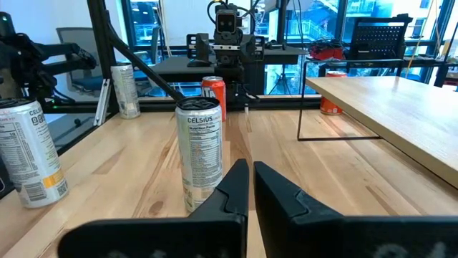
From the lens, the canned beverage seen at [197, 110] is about 265 mm away.
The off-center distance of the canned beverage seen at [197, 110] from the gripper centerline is 52 mm to the left.
